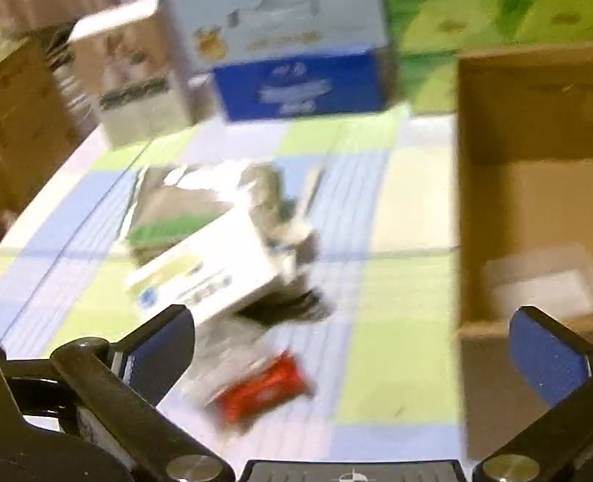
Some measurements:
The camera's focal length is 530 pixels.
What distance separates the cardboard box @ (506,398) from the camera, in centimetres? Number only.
25.1

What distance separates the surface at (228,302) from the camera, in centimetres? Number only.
42.1

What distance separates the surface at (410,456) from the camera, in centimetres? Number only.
32.0

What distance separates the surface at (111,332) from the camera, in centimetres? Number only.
47.6

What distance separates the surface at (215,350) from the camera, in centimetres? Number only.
37.7

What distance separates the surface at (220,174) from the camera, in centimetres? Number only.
53.1

